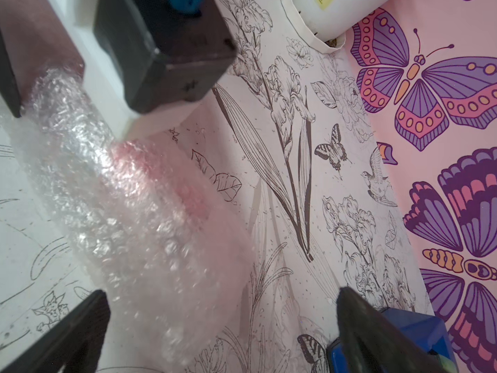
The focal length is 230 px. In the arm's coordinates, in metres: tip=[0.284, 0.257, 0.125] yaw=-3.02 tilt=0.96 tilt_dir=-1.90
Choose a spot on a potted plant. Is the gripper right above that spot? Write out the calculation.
Potted plant: pixel (323, 1)
Spot straight below the gripper: (147, 284)
Gap right in the picture ≈ 0.213 m
Gap up in the picture ≈ 0.386 m
Picture right, in the arm's axes = (cos(yaw), sin(yaw)) = (cos(-3.02), sin(-3.02)) = (-0.993, -0.121)
Picture up, in the arm's axes = (-sin(yaw), cos(yaw)) = (0.121, -0.993)
Move = gap right * picture right + gap up * picture up = 0.213 * (-0.993, -0.121) + 0.386 * (0.121, -0.993) = (-0.165, -0.409) m
Goal = tip + move = (0.284, 0.257) + (-0.165, -0.409) = (0.119, -0.152) m
Length of the move = sqrt((-0.165)^2 + (-0.409)^2) = 0.441 m
Lined up (within 0.02 m)? 0.441 >= 0.02, so no
